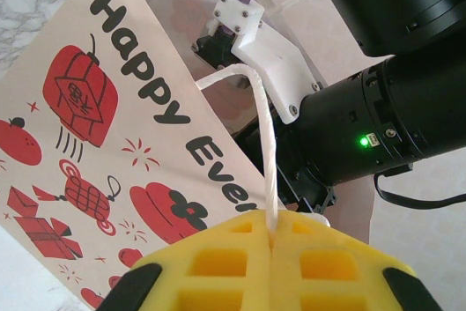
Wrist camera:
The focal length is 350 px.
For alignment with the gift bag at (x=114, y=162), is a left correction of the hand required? yes
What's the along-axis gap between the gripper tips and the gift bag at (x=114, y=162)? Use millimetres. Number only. 90
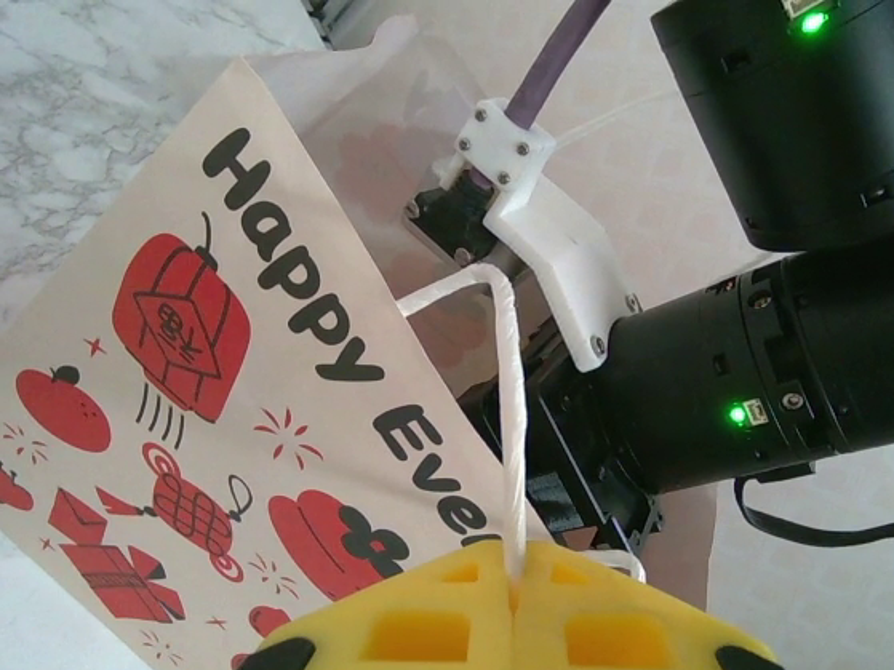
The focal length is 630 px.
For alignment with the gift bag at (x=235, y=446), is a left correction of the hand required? yes
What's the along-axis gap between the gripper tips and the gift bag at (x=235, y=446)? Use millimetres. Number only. 93
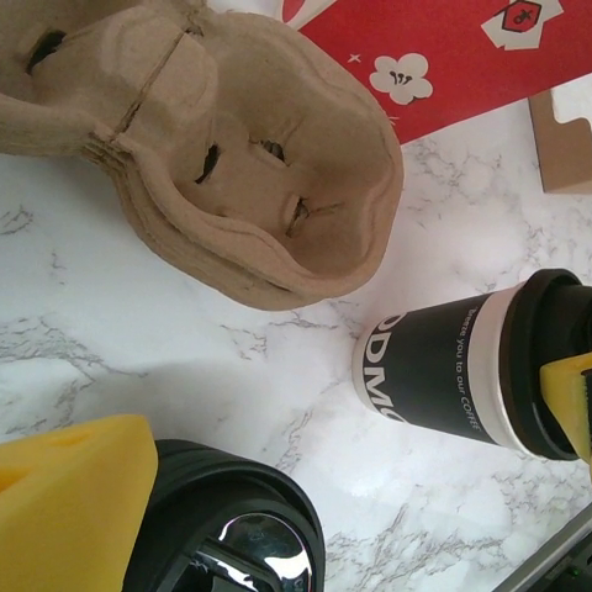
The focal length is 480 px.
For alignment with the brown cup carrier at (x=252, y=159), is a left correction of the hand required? yes
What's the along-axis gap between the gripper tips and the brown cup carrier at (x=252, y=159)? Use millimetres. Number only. 156
